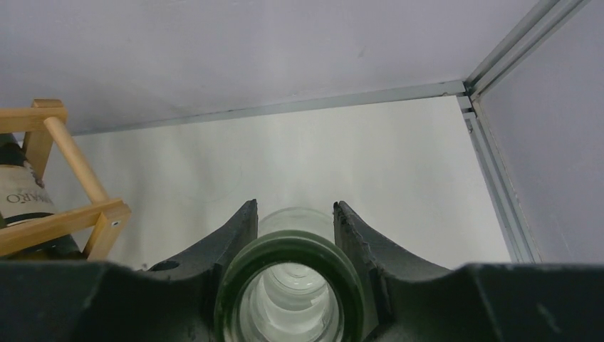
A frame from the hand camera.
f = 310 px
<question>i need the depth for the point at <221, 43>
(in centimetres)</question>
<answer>In camera coordinates, the point at <221, 43> has a depth of 33.6 cm.</answer>
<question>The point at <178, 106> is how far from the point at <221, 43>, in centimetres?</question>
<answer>The vector from the point at <221, 43> to the point at <178, 106> has a length of 13.7 cm.</answer>
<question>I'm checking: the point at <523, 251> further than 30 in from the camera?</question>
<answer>nope</answer>
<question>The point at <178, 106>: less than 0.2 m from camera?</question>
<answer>nope</answer>
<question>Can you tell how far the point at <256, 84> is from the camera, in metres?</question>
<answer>The range from the camera to the point at <256, 84> is 0.417 m.</answer>
